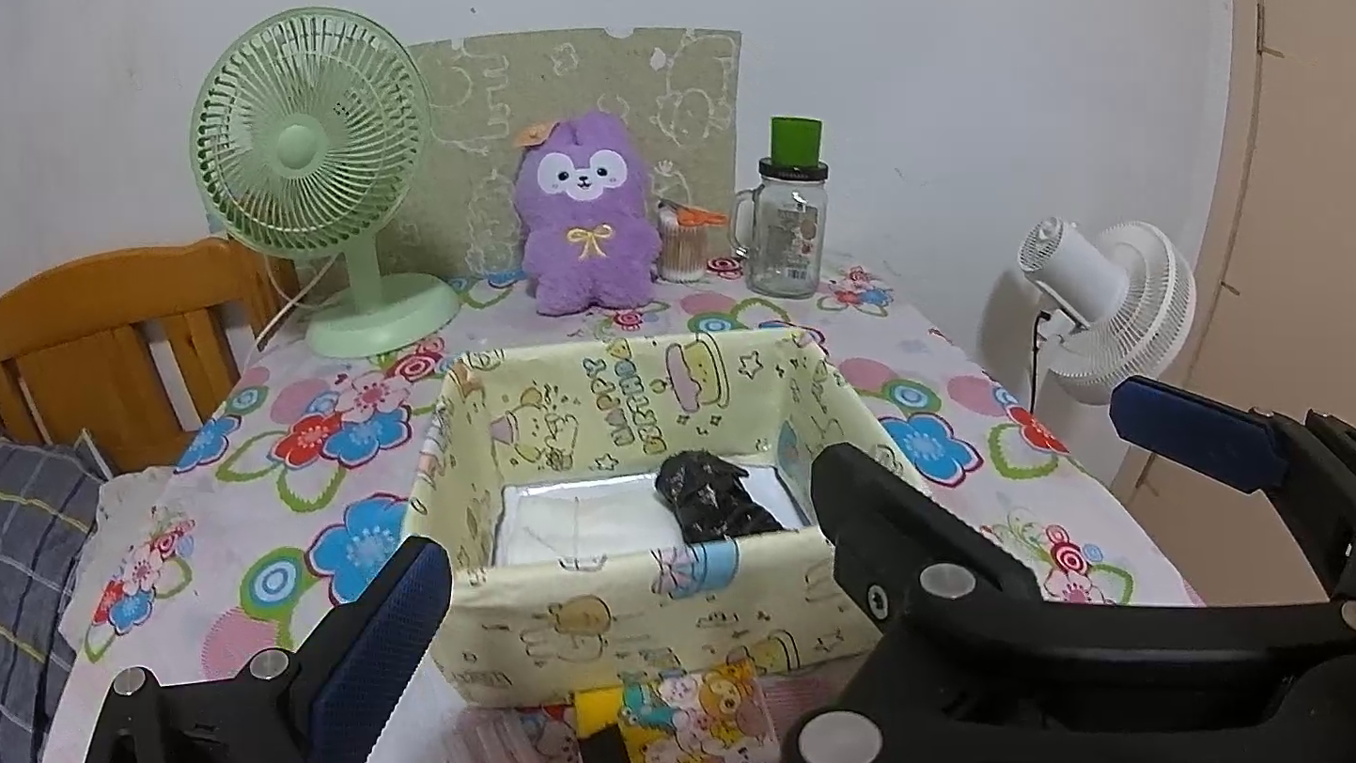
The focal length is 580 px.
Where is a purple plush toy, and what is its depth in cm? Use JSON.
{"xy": [584, 180], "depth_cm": 54.4}
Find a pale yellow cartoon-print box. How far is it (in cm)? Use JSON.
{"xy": [526, 634], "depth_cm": 17.9}
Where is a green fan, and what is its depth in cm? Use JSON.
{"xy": [312, 117], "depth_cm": 33.8}
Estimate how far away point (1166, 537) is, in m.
0.95
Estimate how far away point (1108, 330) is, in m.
0.64
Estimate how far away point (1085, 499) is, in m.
0.33
